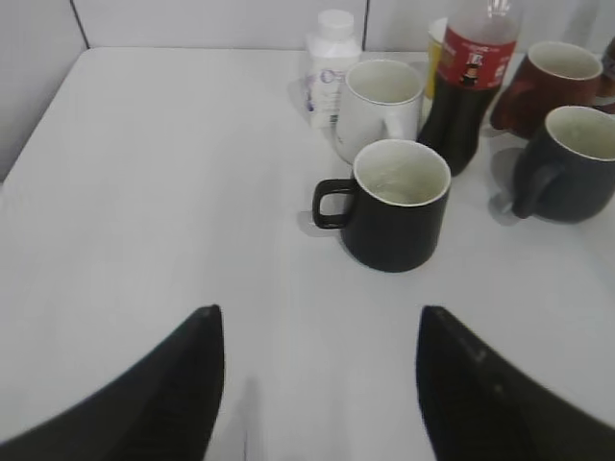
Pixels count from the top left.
Compute the depth of the surface at <292, 143> in camera coordinates. No need to be exact. Answer: 538 mm
Camera distance of the surface at <151, 239>? No need to be exact. Answer: 437 mm
Of the surface at <491, 409> and the surface at <586, 314>, which one is farther from the camera? Answer: the surface at <586, 314>
